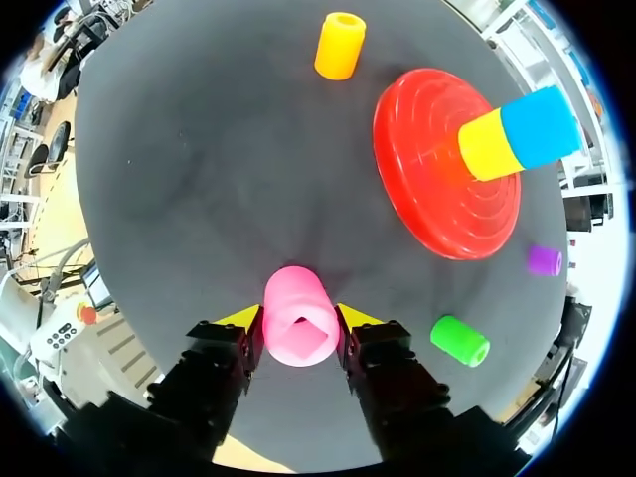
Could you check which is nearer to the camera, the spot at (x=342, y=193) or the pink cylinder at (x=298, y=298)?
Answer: pink cylinder at (x=298, y=298)
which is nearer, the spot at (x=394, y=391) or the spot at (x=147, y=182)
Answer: spot at (x=394, y=391)
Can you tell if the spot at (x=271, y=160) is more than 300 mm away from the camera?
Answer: no
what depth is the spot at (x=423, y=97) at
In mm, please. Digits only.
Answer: 114
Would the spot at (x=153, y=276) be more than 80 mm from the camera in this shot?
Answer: yes
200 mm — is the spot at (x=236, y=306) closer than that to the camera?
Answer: yes
